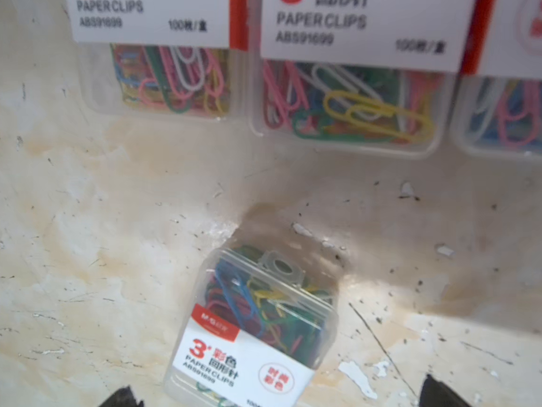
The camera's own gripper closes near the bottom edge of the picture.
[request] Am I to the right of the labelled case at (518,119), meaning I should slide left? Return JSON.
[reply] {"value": false}
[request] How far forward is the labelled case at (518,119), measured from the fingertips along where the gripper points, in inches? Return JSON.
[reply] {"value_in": 0.5}
